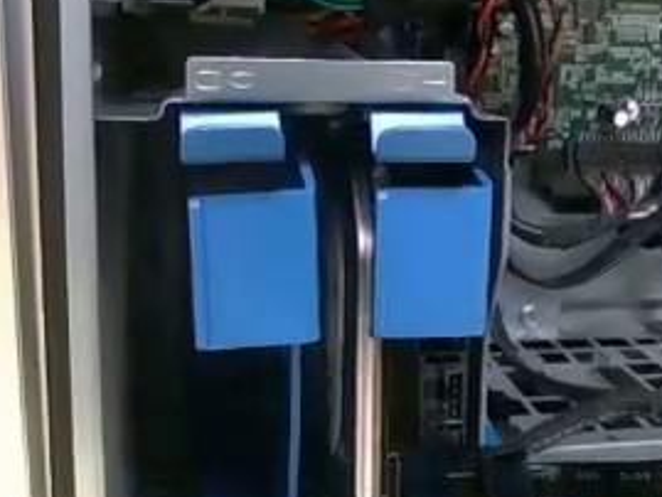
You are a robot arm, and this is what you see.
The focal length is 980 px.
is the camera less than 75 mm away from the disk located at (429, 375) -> no
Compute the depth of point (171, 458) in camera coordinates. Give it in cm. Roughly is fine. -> about 28 cm
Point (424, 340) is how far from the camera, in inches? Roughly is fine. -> about 7 in
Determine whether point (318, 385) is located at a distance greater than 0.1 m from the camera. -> yes
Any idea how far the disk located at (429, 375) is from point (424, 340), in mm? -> about 7 mm
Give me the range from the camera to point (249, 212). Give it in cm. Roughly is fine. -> about 16 cm
